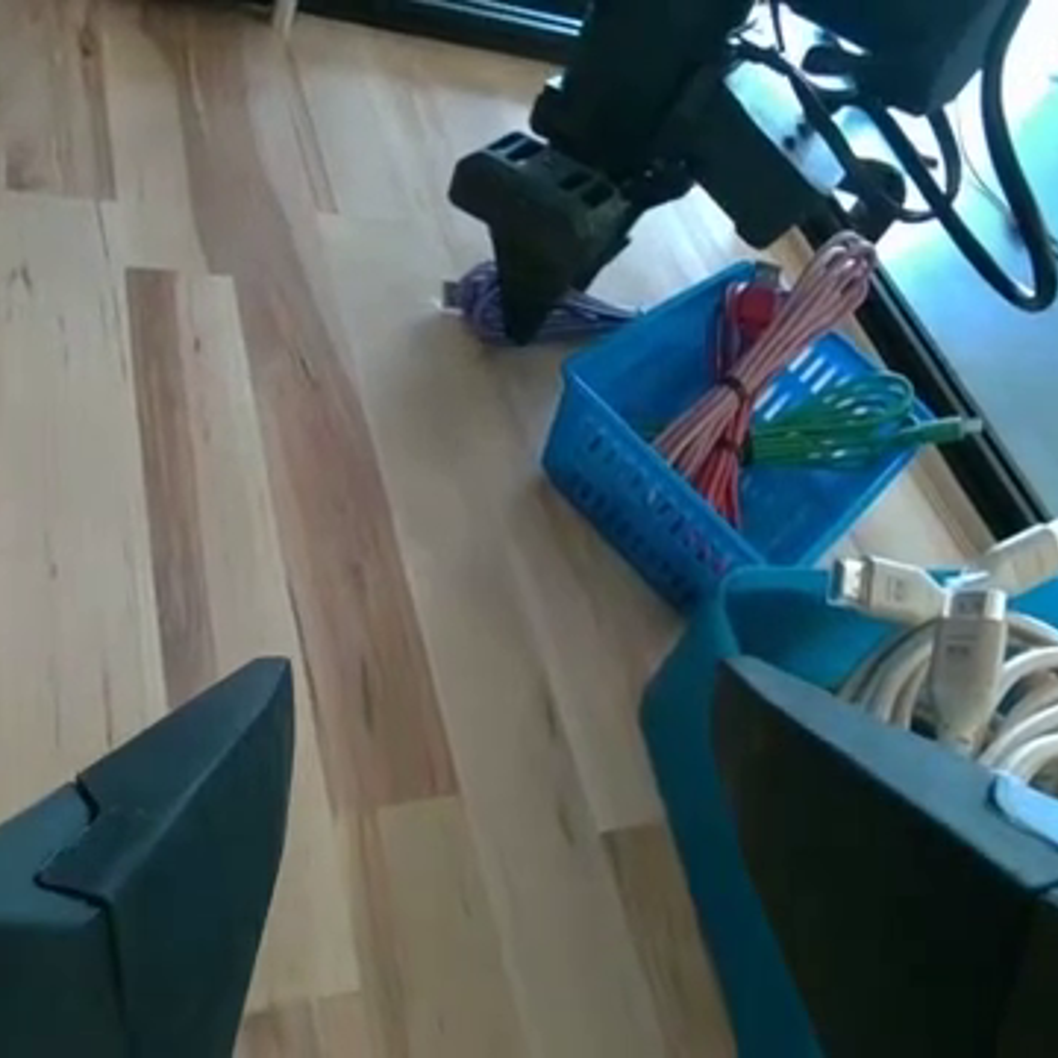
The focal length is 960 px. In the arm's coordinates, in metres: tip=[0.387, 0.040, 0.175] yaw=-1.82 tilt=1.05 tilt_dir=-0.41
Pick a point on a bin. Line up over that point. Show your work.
Bin: pixel (721, 724)
Spot straight below the gripper: (278, 1012)
Error right in the image ≈ 0.020 m
Error up in the image ≈ -0.005 m, after correcting for the viewing angle (in raw pixels, the point is above the landing spot)
Image right, in the arm's axes = (cos(yaw), sin(yaw)) = (cos(-1.82), sin(-1.82)) = (-0.247, -0.969)
Image up, in the arm's axes = (-sin(yaw), cos(yaw)) = (0.969, -0.247)
Move = error right × image right + error up × image up = 0.020 × (-0.247, -0.969) + (-0.005) × (0.969, -0.247) = (-0.010, -0.018) m
Goal = tip + move = (0.387, 0.040) + (-0.010, -0.018) = (0.377, 0.022) m
Length of the move = √((-0.010)² + (-0.018)²) = 0.021 m
Lined up to begin with (within 0.02 m)? 0.021 ≥ 0.02, so no
